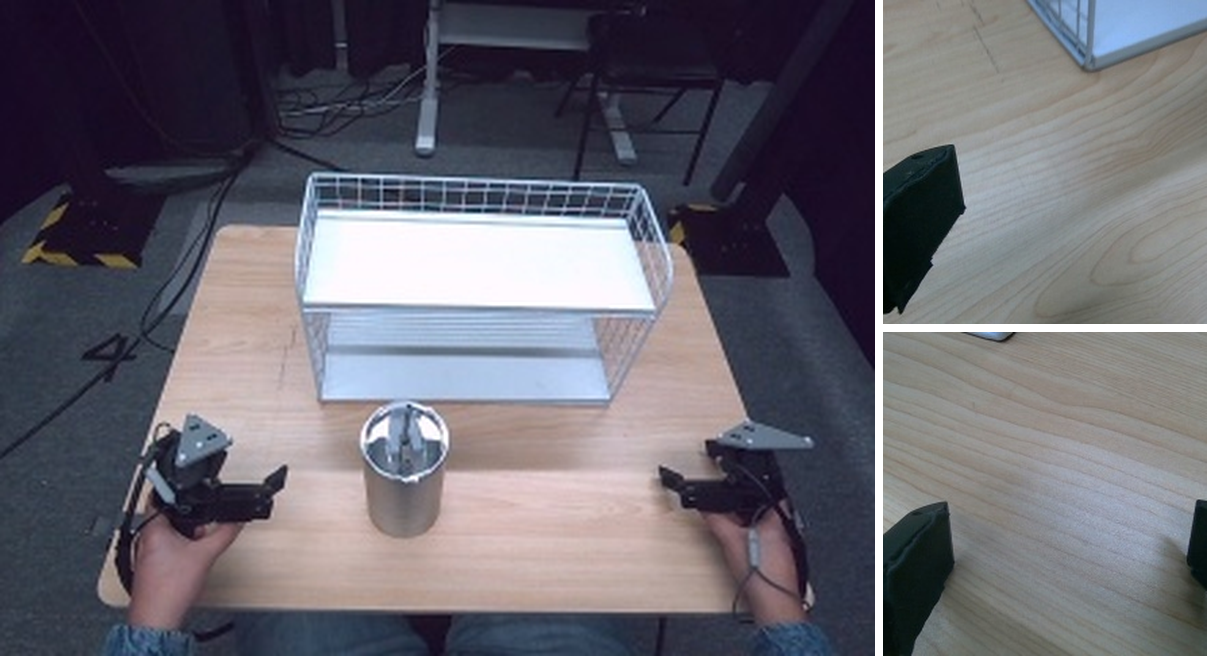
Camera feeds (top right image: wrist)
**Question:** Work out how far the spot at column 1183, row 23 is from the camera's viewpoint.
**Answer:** about 22.0cm

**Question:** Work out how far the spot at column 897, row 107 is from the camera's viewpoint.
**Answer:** about 21.1cm

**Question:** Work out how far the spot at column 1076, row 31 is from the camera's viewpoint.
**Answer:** about 21.8cm

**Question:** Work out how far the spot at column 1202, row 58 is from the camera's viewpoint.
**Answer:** about 21.6cm

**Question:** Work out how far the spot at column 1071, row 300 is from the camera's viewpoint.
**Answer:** about 13.7cm

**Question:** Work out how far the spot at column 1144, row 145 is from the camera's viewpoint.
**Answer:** about 17.9cm

